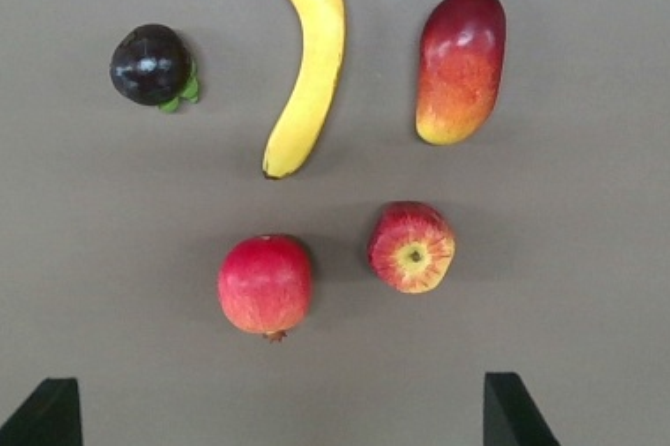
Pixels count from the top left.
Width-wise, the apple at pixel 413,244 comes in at 6.4 cm.
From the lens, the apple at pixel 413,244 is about 52.7 cm away.
